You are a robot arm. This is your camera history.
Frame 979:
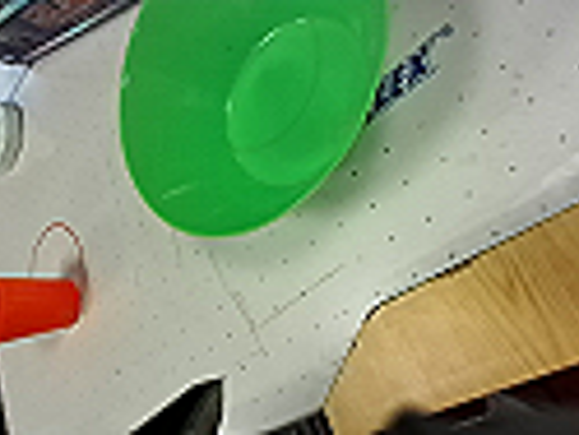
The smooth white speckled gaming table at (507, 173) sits 22 centimeters from the camera.
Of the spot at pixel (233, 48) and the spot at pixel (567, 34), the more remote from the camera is the spot at pixel (233, 48).
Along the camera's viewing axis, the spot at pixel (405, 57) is 26 centimeters out.
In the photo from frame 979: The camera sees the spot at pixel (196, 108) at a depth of 34 centimeters.
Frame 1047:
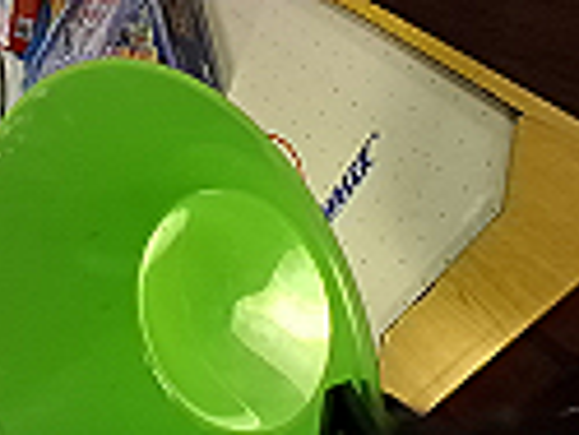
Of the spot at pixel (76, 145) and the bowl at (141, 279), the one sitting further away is the bowl at (141, 279).
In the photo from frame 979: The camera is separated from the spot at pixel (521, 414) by 7 centimeters.
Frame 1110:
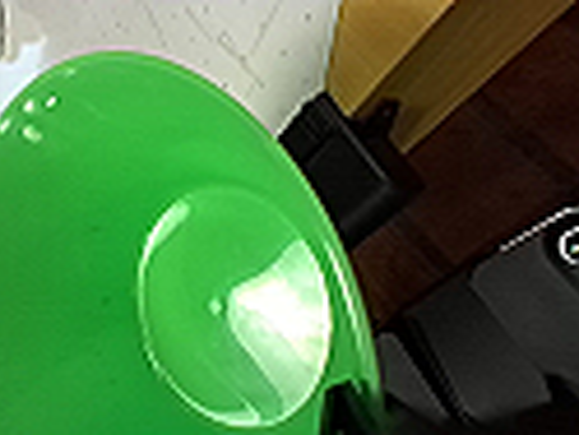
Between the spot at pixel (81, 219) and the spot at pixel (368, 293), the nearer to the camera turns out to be the spot at pixel (81, 219).
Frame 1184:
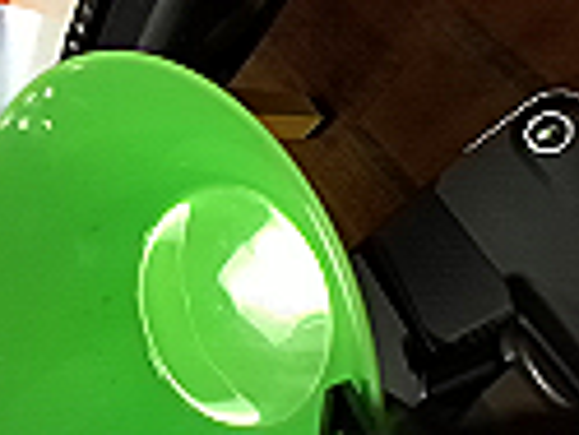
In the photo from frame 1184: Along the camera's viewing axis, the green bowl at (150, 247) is 20 centimeters out.
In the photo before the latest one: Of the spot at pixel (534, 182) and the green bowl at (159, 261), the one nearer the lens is the green bowl at (159, 261).
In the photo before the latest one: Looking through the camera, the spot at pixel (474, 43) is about 23 centimeters away.
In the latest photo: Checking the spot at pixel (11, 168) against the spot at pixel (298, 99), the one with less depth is the spot at pixel (11, 168).
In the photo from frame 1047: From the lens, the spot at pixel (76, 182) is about 18 centimeters away.
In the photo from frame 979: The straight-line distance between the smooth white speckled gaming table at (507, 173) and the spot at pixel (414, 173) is 5 centimeters.
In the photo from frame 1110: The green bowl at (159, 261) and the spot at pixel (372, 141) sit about 13 centimeters from each other.
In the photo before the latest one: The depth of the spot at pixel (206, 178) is 18 centimeters.
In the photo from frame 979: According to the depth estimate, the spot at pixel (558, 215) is 20 centimeters from the camera.
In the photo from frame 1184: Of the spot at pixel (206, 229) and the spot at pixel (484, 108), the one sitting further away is the spot at pixel (484, 108).
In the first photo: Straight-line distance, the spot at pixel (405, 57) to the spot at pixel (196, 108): 16 centimeters.
